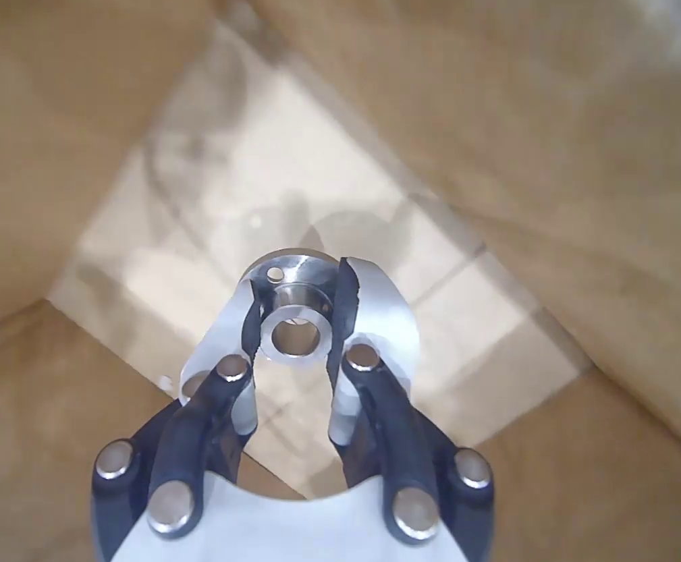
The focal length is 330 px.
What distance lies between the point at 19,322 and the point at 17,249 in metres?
0.066

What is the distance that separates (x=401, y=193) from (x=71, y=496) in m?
0.229

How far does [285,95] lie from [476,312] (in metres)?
0.158

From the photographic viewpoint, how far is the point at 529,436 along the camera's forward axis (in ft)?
0.686

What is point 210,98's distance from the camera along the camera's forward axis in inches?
6.21

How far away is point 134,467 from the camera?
0.062m

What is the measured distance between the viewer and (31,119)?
0.322 ft

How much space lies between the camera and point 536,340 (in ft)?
0.672

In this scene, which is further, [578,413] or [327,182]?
[578,413]

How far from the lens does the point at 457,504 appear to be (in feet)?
0.214

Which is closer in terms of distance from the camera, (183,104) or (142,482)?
(142,482)

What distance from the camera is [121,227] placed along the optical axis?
0.595 feet

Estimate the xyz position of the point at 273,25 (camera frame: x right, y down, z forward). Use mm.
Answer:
(-31, -118, 144)

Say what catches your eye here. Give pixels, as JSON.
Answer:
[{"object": "small metal flanged ring", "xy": [293, 340]}]

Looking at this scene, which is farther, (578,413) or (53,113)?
(578,413)

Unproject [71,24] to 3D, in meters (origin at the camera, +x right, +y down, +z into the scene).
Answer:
(-0.084, -0.081, 0.087)

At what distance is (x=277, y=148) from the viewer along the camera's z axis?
0.546 feet

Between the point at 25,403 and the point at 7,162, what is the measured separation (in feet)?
0.425
